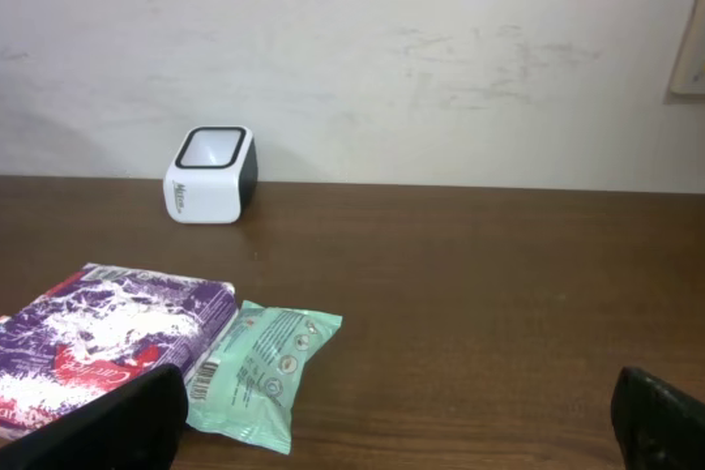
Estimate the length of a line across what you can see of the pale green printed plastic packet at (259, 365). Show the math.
Real size ≈ 9.6 cm
Edges: (231, 436), (282, 309)
Apparent size = √((282 - 231)² + (436 - 309)²) = 137 px
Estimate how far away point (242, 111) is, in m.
0.586
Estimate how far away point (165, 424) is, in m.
0.087
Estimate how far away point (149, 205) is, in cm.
56.7
